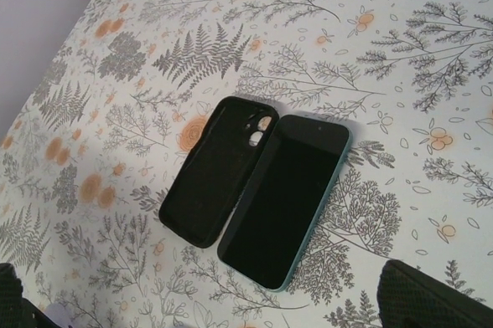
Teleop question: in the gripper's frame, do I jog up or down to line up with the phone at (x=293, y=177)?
Go down.
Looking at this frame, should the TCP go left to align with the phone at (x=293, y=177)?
no
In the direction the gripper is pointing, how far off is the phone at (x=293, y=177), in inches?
7.8 inches in the pointing direction.
